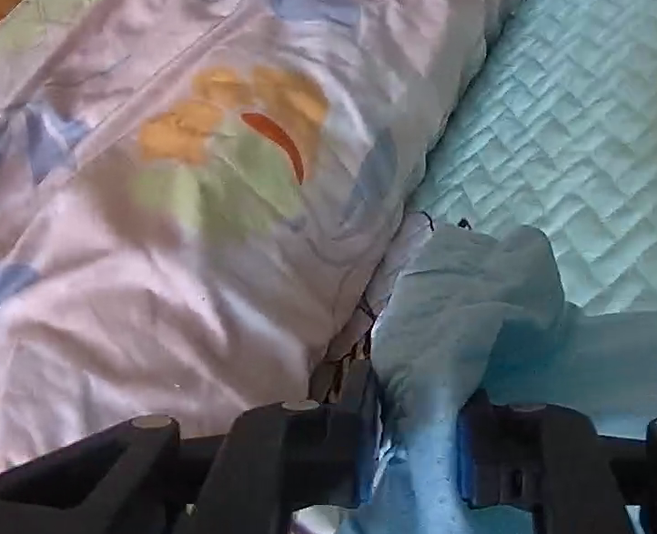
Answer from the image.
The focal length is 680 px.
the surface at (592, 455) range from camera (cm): 8.4
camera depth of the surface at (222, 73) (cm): 32.5
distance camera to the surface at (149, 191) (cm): 29.3
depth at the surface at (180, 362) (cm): 27.1
